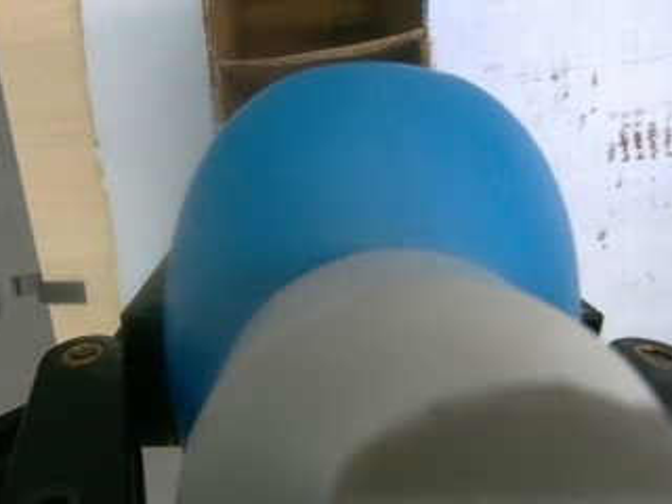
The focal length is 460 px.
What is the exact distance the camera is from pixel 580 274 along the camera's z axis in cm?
40.9

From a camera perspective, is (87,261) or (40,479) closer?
(40,479)

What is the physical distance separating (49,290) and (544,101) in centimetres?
46.4

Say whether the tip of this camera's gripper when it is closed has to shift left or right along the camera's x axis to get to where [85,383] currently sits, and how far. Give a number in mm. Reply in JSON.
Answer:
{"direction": "left", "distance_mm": 42}

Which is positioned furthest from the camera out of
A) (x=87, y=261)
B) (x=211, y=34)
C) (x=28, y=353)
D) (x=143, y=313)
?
(x=28, y=353)

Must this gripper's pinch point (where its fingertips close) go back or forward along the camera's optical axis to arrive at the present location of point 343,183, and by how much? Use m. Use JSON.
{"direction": "back", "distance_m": 0.035}

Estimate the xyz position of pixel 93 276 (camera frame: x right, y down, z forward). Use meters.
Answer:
(-0.227, 0.023, 0.405)

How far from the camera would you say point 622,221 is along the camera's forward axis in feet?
1.320

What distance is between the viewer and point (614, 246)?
0.407 metres

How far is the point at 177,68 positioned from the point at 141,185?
0.101m

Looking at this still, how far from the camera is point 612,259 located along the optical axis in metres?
0.409

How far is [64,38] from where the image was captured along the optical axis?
35.7 cm

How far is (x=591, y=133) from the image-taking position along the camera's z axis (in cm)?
38.5

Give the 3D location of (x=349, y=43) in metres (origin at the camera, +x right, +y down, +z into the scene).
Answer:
(0.010, -0.163, 0.356)

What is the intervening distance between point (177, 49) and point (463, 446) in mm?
383

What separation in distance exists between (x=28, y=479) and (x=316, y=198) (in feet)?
0.187

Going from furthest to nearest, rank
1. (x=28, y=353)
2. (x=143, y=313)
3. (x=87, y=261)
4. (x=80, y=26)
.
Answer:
(x=28, y=353) > (x=87, y=261) > (x=80, y=26) > (x=143, y=313)

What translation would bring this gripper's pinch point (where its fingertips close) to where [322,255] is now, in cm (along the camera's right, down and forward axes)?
(-0.2, -0.2, -3.7)

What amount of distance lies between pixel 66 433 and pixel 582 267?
1.397ft

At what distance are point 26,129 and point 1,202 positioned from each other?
862 millimetres

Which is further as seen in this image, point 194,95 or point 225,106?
point 194,95

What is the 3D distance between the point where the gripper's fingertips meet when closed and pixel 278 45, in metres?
0.295

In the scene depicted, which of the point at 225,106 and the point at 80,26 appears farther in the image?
the point at 80,26

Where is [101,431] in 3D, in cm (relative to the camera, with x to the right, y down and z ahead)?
(-3.4, 2.6, 6.3)

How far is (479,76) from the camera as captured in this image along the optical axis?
370 millimetres

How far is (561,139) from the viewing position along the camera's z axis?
0.384 metres

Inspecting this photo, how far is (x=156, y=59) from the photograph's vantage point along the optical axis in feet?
1.167
